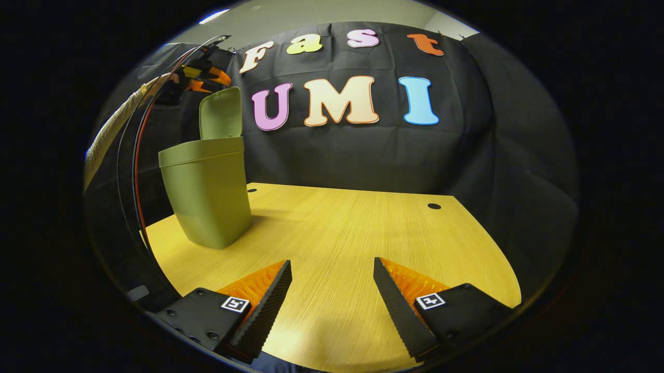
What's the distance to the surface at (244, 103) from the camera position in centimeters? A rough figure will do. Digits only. 78
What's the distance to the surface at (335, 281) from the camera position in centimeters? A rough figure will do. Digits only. 26
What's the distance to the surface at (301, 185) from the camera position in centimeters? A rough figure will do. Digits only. 88
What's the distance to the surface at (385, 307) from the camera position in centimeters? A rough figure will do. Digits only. 20
